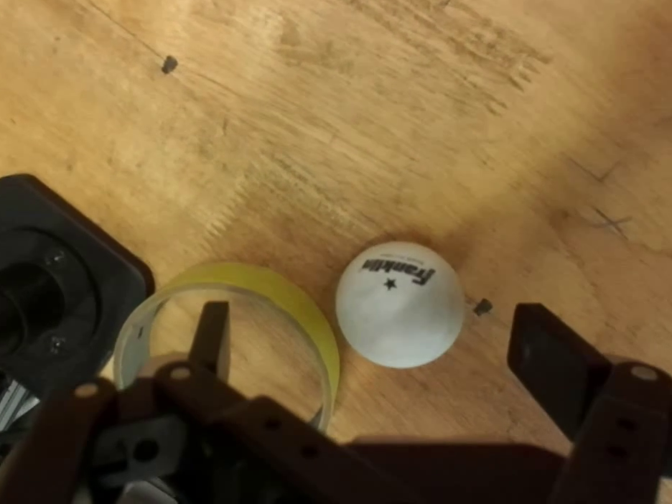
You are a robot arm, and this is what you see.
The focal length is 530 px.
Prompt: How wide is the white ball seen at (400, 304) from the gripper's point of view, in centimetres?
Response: Around 3.8 cm across.

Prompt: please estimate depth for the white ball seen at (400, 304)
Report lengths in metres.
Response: The depth is 0.152 m.

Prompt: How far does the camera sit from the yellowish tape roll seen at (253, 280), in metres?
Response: That's 0.186 m.

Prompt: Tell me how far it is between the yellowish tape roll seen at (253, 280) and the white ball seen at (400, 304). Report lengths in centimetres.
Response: Roughly 5.5 cm.

